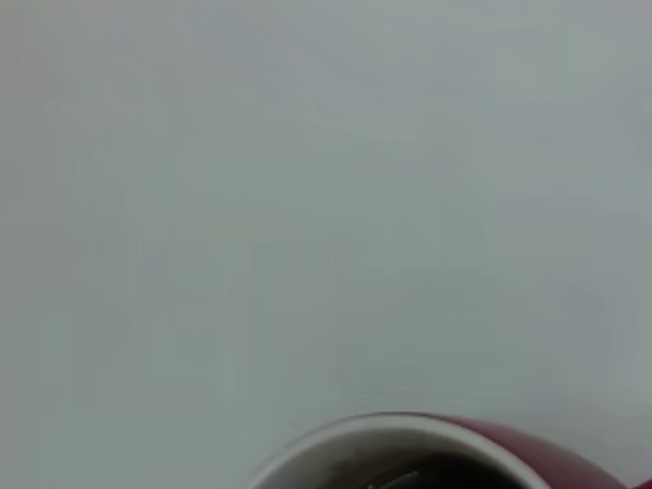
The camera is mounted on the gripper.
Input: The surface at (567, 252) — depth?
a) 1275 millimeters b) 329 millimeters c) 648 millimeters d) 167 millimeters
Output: b) 329 millimeters
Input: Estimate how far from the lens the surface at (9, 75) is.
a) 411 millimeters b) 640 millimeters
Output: a) 411 millimeters
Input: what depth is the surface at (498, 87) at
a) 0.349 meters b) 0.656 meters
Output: a) 0.349 meters
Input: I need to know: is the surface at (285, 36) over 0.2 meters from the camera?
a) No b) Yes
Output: b) Yes
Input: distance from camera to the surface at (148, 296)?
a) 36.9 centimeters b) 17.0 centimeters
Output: a) 36.9 centimeters
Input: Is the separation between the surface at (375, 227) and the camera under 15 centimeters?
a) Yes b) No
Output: b) No
